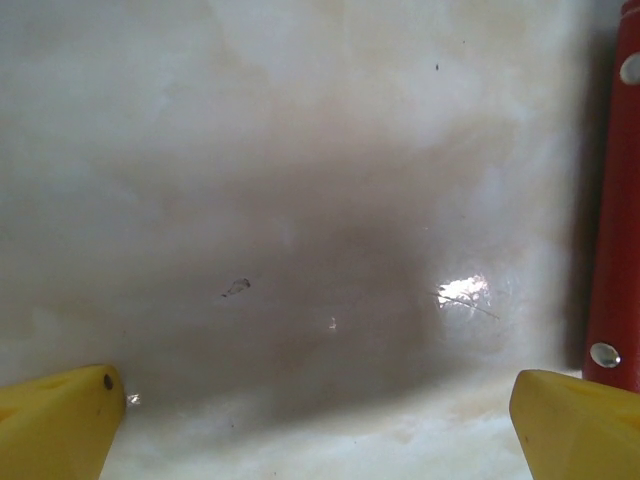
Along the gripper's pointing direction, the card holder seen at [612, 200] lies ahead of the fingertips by 26 millimeters.
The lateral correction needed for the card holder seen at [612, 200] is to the right.
